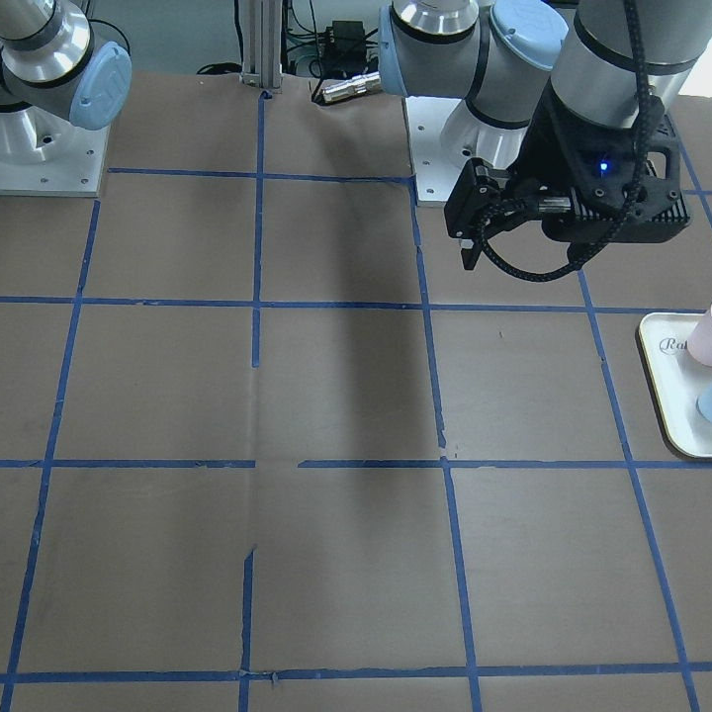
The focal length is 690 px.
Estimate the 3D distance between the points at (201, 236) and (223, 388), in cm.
26.0
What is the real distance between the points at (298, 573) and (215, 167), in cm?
64.5
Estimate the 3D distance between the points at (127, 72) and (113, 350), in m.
0.370
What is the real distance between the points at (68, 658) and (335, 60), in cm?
203.5
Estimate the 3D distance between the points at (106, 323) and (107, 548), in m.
0.309
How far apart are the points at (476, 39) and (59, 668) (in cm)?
92.9
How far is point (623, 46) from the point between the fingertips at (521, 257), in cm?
22.1
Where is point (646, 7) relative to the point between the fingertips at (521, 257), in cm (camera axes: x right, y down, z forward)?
-0.5, -9.5, -22.6
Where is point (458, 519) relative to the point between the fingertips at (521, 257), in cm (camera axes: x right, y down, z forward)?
0.1, 27.8, 25.0
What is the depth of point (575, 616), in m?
0.778
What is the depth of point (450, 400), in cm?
90.7
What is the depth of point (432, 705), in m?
0.725
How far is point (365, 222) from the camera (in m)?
1.051
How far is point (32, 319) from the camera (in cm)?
94.2
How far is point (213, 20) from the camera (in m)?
2.338
